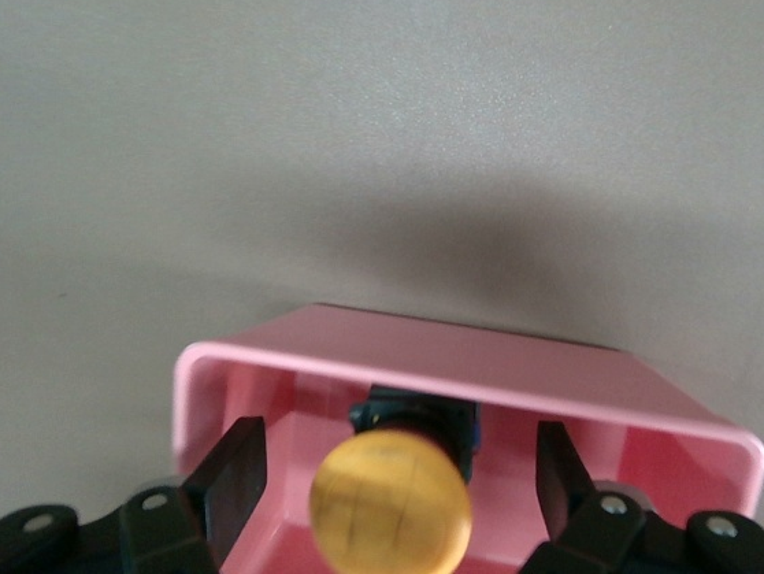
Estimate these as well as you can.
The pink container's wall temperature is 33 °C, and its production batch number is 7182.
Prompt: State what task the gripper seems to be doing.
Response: The gripper seems to be reaching for a yellow-ended object inside a pink container.

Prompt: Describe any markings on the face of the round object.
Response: Its yellow face has faint darker lines and smudges across it.

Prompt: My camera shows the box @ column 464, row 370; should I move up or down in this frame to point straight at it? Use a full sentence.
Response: Seen from the hand camera, aiming at the box @ column 464, row 370 calls for a shift up.

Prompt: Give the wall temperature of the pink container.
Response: The pink container's wall temperature is 33 °C.

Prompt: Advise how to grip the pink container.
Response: Grasp it gently by the rim.

